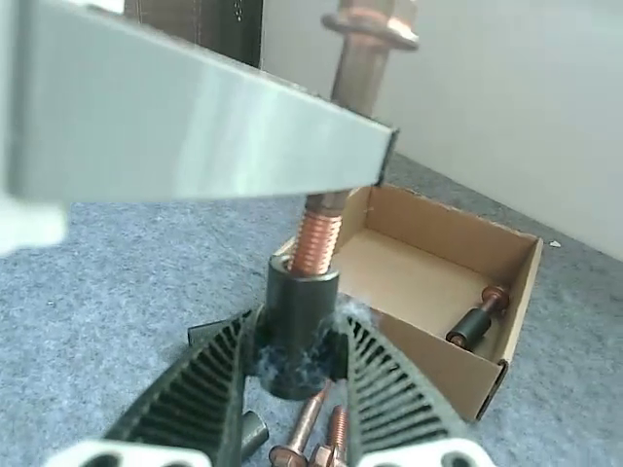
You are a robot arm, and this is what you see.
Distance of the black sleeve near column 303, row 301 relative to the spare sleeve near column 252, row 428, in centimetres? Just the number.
15
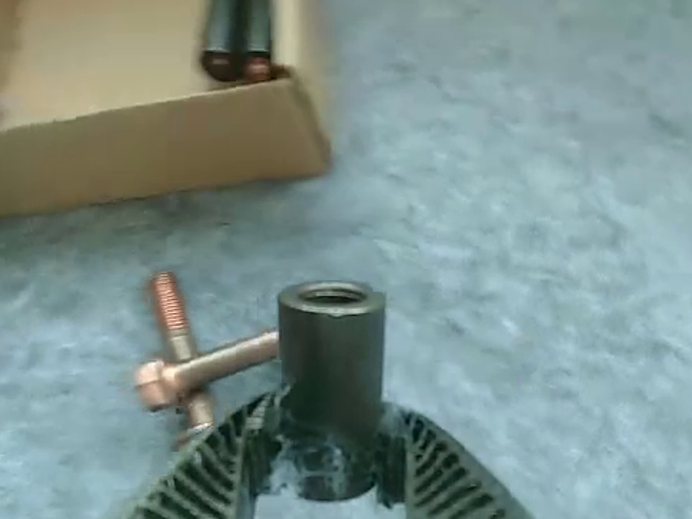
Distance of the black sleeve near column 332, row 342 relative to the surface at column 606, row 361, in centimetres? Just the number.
12
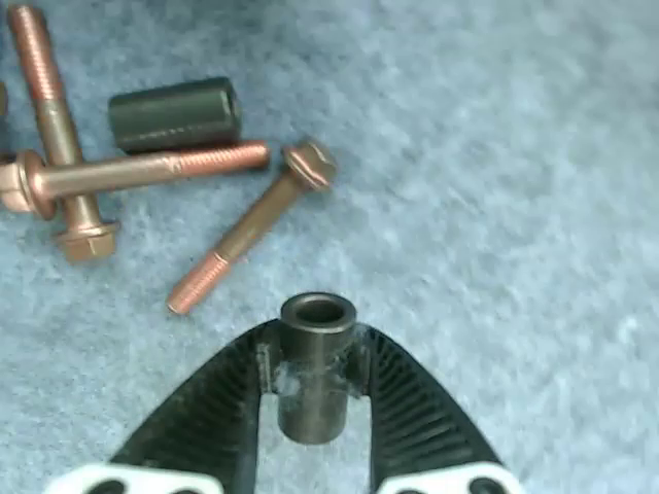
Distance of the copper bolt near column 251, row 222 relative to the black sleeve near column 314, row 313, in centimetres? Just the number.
4
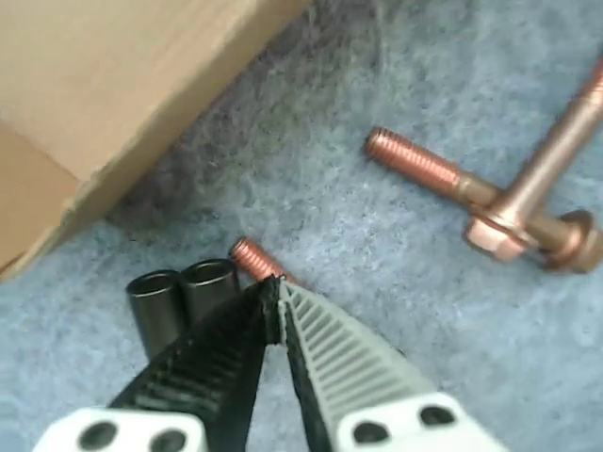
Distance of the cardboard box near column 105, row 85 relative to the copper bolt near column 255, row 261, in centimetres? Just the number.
7
